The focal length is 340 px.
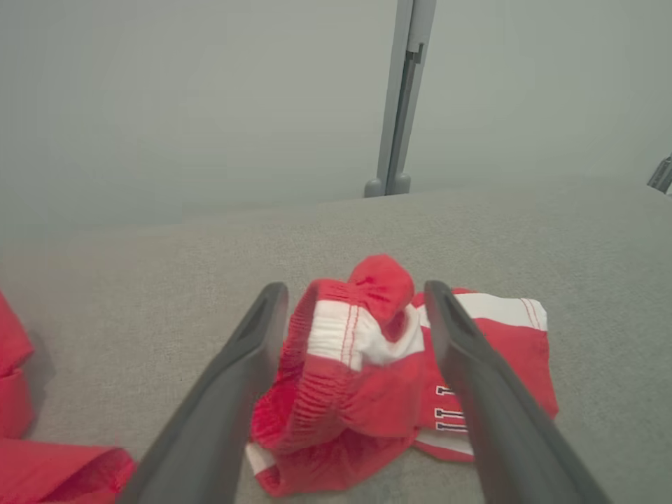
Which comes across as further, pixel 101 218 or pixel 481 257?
pixel 101 218

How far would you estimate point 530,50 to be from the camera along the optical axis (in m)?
0.691

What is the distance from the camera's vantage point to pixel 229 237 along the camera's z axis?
15.15 inches

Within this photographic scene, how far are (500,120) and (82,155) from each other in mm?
821

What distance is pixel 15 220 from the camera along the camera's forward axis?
0.595 m

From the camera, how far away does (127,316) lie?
29.3 centimetres

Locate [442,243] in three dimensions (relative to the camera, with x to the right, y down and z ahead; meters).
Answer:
(0.120, -0.009, 0.381)

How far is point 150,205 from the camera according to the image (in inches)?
25.78

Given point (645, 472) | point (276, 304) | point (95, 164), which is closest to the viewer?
point (276, 304)

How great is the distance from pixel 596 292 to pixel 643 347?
0.066 m

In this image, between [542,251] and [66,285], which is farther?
[542,251]

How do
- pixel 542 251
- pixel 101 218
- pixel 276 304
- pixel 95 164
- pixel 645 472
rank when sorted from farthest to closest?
pixel 101 218 > pixel 95 164 > pixel 542 251 > pixel 645 472 > pixel 276 304

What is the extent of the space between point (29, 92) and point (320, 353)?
62.7 cm

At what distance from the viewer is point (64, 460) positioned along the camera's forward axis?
169 mm

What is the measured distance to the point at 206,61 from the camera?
54.9 centimetres

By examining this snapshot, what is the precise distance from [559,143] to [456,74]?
15.67 inches

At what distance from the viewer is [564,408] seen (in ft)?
0.765

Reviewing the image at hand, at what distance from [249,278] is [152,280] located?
0.291 feet

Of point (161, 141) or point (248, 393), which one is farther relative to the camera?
point (161, 141)

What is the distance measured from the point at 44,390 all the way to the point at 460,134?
80.7 centimetres

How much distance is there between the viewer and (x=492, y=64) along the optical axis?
2.262 ft

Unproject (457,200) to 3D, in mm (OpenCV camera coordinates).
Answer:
(168, -71, 470)

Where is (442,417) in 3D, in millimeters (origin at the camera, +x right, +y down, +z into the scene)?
(62, 97, 191)
